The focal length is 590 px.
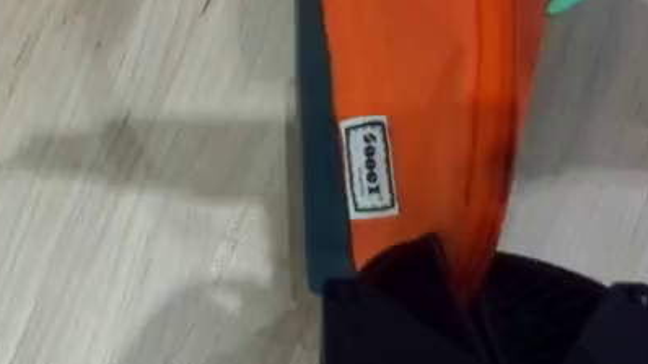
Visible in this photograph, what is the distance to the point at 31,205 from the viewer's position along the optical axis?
0.804 feet

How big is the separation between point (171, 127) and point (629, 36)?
0.714 ft

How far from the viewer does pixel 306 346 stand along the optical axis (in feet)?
0.835

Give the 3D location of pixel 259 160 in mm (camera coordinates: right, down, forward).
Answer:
(-28, -9, 260)

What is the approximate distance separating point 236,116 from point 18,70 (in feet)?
0.304

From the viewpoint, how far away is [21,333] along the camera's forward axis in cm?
23.9

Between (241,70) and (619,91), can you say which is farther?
(619,91)

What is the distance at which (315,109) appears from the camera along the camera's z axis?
10.02 inches

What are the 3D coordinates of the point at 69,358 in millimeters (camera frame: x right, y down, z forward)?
(-106, 73, 241)

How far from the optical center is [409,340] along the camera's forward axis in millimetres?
123

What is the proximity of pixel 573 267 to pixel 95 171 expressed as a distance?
0.717ft

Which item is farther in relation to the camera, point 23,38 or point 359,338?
point 23,38

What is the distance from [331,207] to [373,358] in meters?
0.130

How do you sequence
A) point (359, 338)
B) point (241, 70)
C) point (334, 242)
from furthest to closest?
point (241, 70) > point (334, 242) > point (359, 338)

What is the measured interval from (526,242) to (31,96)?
226mm

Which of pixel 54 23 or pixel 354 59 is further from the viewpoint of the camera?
pixel 54 23

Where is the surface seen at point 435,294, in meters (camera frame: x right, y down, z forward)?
(0.026, 0.027, 0.138)

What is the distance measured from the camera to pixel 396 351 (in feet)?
0.394

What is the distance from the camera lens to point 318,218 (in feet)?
0.812

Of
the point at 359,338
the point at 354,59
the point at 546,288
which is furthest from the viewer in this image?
the point at 354,59

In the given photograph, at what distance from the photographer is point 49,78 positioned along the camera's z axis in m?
0.251

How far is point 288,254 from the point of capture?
25.7 cm

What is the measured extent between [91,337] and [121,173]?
0.070 m
